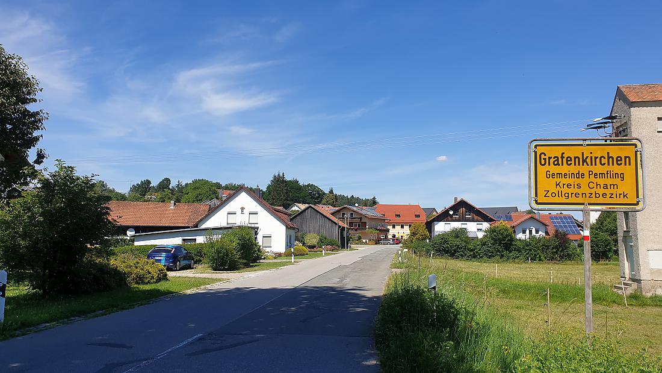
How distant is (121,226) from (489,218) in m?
64.2

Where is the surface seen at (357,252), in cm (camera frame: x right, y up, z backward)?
(321, -786, -5712)

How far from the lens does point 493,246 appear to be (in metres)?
45.3

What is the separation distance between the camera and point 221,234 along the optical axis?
33438 mm

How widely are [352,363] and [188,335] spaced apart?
11.5 feet

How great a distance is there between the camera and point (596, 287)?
20672 mm

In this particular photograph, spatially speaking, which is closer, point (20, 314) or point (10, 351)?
point (10, 351)

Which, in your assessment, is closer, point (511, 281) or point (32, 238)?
point (32, 238)

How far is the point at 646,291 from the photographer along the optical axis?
62.3ft

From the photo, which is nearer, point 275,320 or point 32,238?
point 275,320

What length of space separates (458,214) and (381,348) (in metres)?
66.0

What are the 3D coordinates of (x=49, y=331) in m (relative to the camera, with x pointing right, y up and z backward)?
(-5.53, -2.83, -9.35)

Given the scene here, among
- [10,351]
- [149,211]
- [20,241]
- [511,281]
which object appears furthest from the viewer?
[149,211]

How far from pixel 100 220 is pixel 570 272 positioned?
29865 millimetres

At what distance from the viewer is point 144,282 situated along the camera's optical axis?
17953 mm

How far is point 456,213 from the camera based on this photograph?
2803 inches

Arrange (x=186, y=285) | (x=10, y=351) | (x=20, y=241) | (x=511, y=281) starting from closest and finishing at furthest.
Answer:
(x=10, y=351) → (x=20, y=241) → (x=186, y=285) → (x=511, y=281)

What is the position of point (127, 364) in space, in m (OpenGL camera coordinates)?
(-2.93, -2.55, -6.86)

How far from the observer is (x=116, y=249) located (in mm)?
31594

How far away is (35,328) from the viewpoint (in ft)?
31.5

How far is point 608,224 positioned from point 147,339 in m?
51.9

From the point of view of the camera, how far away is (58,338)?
340 inches

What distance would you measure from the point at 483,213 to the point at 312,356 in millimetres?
67465
